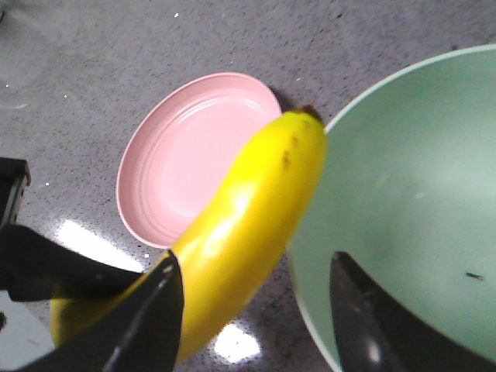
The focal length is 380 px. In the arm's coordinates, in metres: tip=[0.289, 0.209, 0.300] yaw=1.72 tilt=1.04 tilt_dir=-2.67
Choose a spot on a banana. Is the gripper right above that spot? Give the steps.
Banana: at (228, 252)
Going straight down, the gripper lands at: (387, 357)
Gap right in the picture ≈ -0.027 m
Gap up in the picture ≈ 0.025 m
Picture right, in the arm's axes = (cos(yaw), sin(yaw)) = (cos(1.72), sin(1.72)) = (-0.149, 0.989)
Picture up, in the arm's axes = (-sin(yaw), cos(yaw)) = (-0.989, -0.149)
Move = gap right × picture right + gap up × picture up = -0.027 × (-0.149, 0.989) + 0.025 × (-0.989, -0.149) = (-0.021, -0.030) m
New position = tip + move = (0.289, 0.209) + (-0.021, -0.030) = (0.268, 0.179) m
Length of the move = √((-0.021)² + (-0.030)²) = 0.037 m
Lined up (within 0.02 m)? 0.037 ≥ 0.02, so no
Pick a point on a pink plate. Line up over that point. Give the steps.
Pink plate: at (181, 150)
Going straight down, the gripper lands at: (387, 357)
Gap right in the picture ≈ -0.172 m
Gap up in the picture ≈ 0.227 m
Picture right, in the arm's axes = (cos(yaw), sin(yaw)) = (cos(1.72), sin(1.72)) = (-0.149, 0.989)
Picture up, in the arm's axes = (-sin(yaw), cos(yaw)) = (-0.989, -0.149)
Move = gap right × picture right + gap up × picture up = -0.172 × (-0.149, 0.989) + 0.227 × (-0.989, -0.149) = (-0.199, -0.204) m
New position = tip + move = (0.289, 0.209) + (-0.199, -0.204) = (0.090, 0.005) m
Length of the move = √((-0.199)² + (-0.204)²) = 0.285 m
Lined up before the move (within 0.02 m)? 0.285 ≥ 0.02, so no
